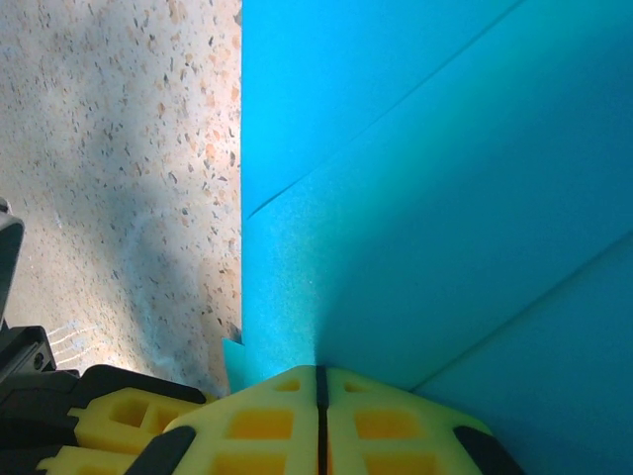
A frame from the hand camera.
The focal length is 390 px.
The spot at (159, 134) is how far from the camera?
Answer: 11.2 cm.
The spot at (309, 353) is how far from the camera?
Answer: 9.3 cm.
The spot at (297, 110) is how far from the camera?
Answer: 7.3 cm.
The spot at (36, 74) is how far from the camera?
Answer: 16.9 cm.
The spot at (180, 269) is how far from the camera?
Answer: 12.9 cm.
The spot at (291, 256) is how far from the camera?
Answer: 8.8 cm.
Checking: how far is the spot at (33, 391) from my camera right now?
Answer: 11.2 cm.
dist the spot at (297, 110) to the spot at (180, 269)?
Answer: 7.8 cm.
